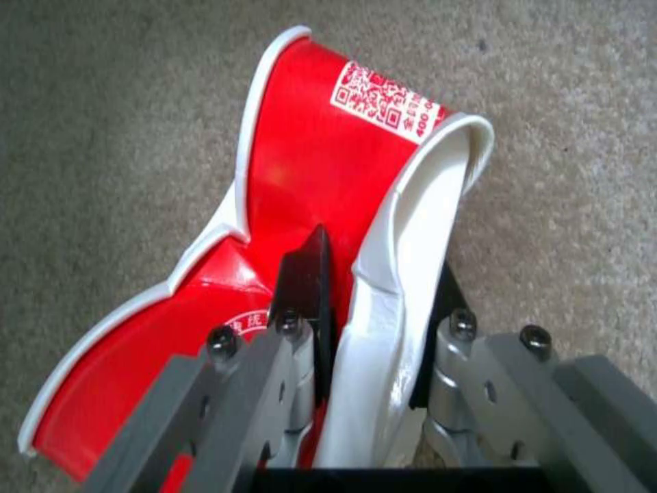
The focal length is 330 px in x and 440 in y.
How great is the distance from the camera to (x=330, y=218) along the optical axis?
0.130 meters

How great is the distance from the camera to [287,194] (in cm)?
13.3
